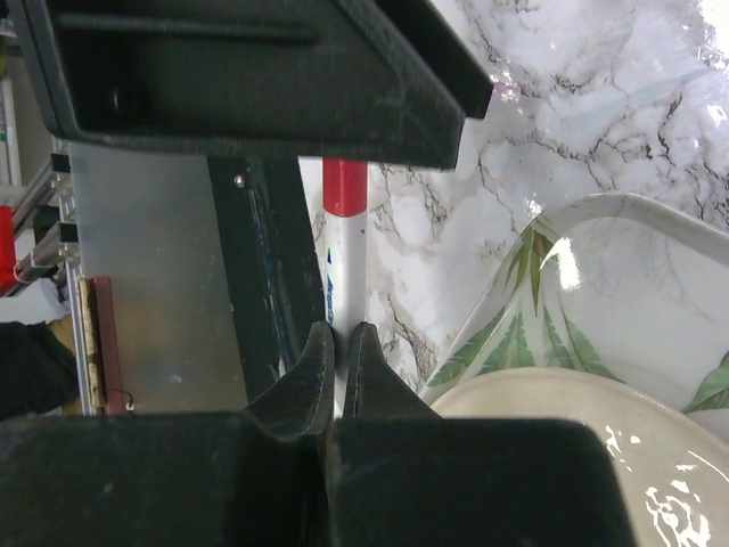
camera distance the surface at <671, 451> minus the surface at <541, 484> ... 16 cm
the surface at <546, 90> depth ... 24 cm
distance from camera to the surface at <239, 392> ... 42 cm
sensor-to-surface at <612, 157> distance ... 22 cm
